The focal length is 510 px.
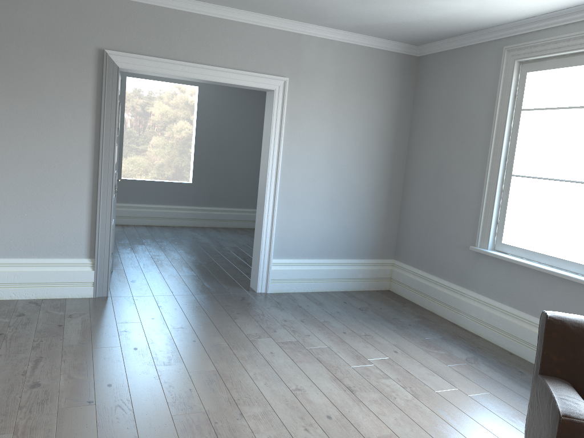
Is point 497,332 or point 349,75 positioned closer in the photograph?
point 497,332

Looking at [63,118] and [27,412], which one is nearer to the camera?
[27,412]

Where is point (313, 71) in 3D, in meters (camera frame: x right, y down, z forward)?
(0.22, -1.47, 5.14)

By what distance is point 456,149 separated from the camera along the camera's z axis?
4.98 meters

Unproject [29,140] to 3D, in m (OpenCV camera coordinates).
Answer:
(-2.21, -0.63, 4.26)

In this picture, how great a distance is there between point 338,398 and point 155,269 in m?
3.29

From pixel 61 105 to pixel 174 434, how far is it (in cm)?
301

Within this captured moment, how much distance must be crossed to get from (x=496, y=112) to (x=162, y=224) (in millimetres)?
5993

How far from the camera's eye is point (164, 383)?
123 inches

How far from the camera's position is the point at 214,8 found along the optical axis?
15.2 ft

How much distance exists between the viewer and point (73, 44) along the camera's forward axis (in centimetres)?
428

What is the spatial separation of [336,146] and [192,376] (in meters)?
2.98

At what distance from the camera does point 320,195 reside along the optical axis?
5385 millimetres

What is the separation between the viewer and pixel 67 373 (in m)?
3.13

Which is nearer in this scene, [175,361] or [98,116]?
[175,361]

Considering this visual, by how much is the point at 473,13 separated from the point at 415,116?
1574mm

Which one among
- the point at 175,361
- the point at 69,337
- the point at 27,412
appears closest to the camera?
the point at 27,412

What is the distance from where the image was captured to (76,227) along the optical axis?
4.50m

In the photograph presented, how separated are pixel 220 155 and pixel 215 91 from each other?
1117 millimetres

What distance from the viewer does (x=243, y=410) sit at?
9.46 ft

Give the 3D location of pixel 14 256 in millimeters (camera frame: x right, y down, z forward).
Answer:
(-2386, 354, 4349)

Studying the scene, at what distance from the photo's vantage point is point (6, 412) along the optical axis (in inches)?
104

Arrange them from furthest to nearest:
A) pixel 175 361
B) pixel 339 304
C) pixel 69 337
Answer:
pixel 339 304 → pixel 69 337 → pixel 175 361
